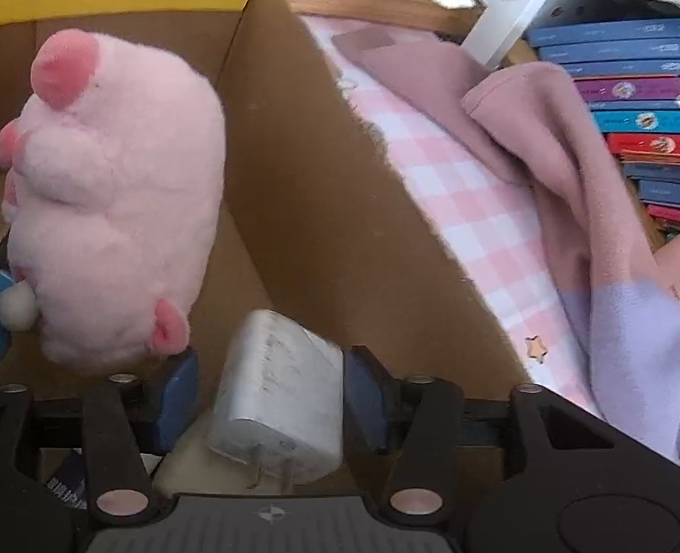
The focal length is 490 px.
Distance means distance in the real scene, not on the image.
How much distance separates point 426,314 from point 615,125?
40.2cm

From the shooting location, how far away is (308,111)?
0.599ft

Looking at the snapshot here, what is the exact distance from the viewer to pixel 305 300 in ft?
0.704

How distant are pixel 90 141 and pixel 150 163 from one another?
0.061ft

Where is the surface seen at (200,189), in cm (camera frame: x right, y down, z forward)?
(-4.2, -2.6, 14.6)

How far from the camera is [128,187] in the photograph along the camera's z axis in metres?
0.127

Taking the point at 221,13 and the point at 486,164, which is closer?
the point at 221,13

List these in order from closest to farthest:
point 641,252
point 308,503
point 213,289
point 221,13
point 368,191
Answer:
1. point 308,503
2. point 368,191
3. point 221,13
4. point 213,289
5. point 641,252

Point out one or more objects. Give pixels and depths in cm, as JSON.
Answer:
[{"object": "white charger plug", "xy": [279, 396], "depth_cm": 16.5}]

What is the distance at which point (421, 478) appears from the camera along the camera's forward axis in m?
0.066

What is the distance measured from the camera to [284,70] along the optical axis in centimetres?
18.9

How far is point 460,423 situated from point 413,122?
0.330 meters

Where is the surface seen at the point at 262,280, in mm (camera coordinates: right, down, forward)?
(-38, 2, 245)

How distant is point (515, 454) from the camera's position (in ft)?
0.253

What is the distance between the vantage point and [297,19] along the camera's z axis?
6.97 inches

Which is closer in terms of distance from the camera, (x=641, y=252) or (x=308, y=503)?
(x=308, y=503)

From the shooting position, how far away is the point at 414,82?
1.208 ft

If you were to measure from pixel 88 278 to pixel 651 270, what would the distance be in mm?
346
